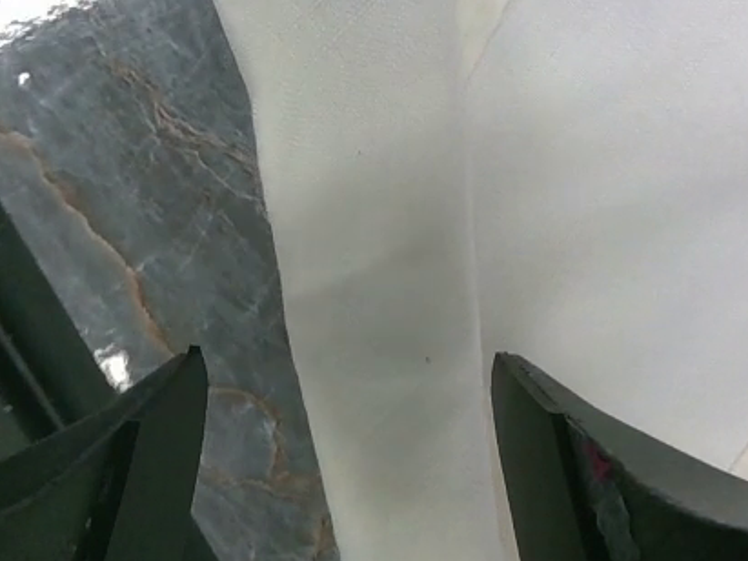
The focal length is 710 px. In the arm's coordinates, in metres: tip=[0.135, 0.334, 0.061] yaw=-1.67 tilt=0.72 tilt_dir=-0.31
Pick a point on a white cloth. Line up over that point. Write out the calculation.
White cloth: at (597, 91)
Where the gripper would land: (320, 323)
Offset right in the picture ≈ 0.079 m
Offset up in the picture ≈ 0.061 m
Picture right, in the arm's axes = (cos(yaw), sin(yaw)) = (cos(-1.67), sin(-1.67)) = (-0.099, -0.995)
Picture up, in the arm's axes = (-sin(yaw), cos(yaw)) = (0.995, -0.099)
Move = offset right × picture right + offset up × picture up = 0.079 × (-0.099, -0.995) + 0.061 × (0.995, -0.099) = (0.053, -0.085) m
New position = tip + move = (0.135, 0.334) + (0.053, -0.085) = (0.188, 0.249) m
Length of the move = √(0.053² + (-0.085)²) = 0.100 m
Lined up already (within 0.02 m)? 0.100 ≥ 0.02, so no
